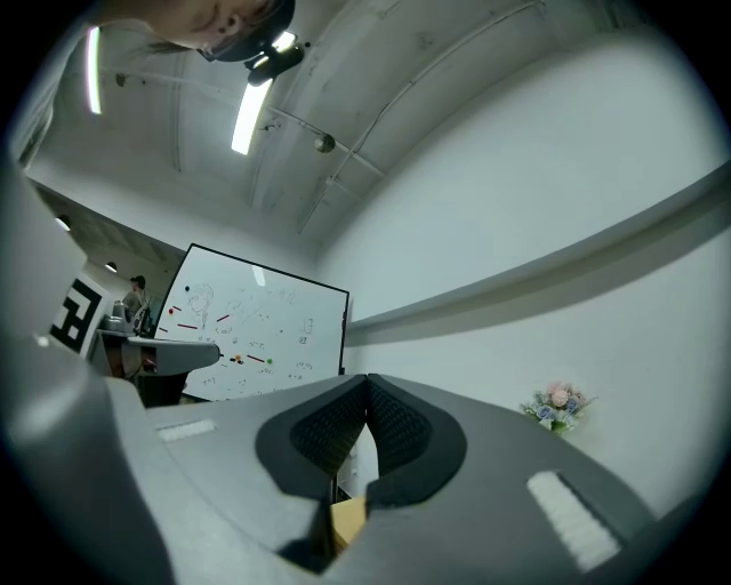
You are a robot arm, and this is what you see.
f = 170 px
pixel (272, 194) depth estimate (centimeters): 215
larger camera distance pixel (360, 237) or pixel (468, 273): pixel (360, 237)
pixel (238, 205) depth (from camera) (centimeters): 211
